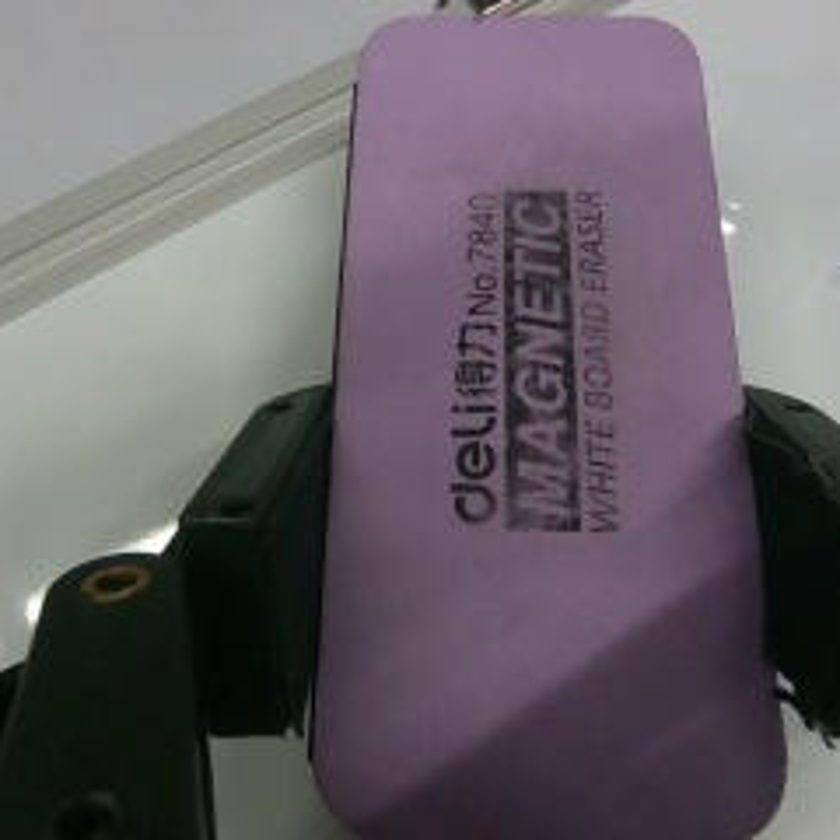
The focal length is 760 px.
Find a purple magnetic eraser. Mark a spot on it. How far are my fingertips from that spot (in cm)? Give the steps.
Where the fingertips would meet: at (523, 470), depth ≈ 11.4 cm
Purple magnetic eraser: at (547, 708), depth ≈ 7.6 cm
Forward = object depth − fingertip depth = 7.6 − 11.4 = -3.8 cm
Right of the fingertips ≈ -0.1 cm
Down from the fingertips ≈ 2.2 cm
Distance = √(forward² + right² + down²) = √((-3.8)² + (-0.1)² + 2.2²) = 4.4 cm
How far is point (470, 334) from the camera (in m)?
0.089
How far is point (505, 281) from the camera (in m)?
0.091
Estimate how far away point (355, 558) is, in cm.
8.1
